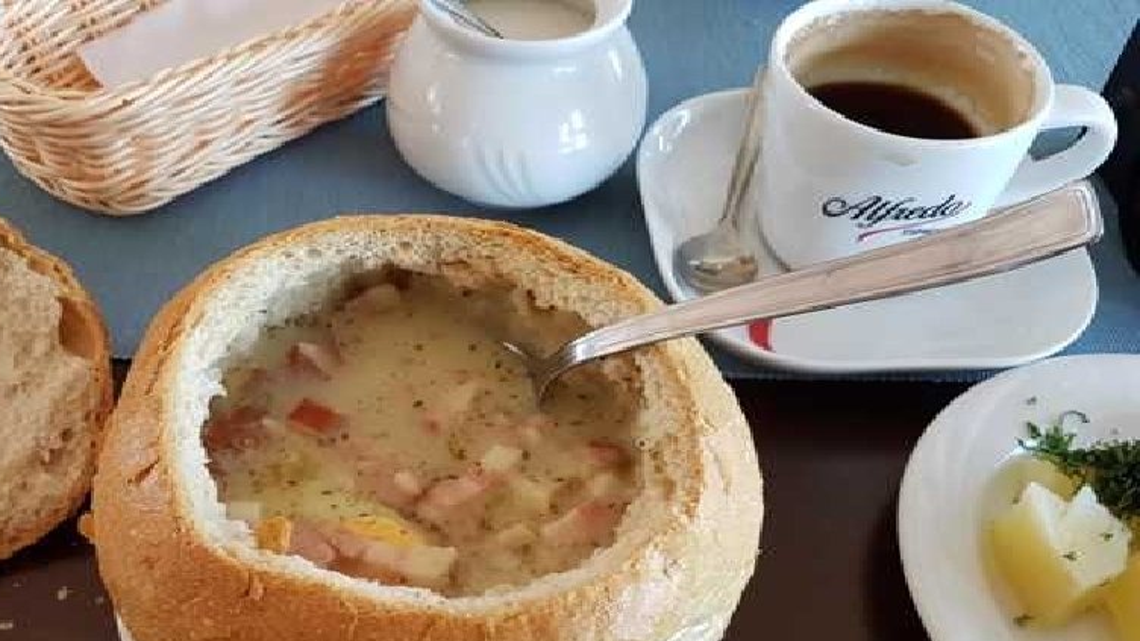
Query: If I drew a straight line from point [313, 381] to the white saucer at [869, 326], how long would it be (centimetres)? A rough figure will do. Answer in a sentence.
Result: They're about 18 centimeters apart.
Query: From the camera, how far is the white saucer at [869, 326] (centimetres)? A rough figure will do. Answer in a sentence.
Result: The camera is 61 centimeters from the white saucer at [869, 326].
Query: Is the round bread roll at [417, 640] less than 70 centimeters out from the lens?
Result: Yes
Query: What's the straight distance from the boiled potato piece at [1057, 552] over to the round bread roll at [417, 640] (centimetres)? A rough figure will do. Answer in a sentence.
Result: I get 18 centimeters.
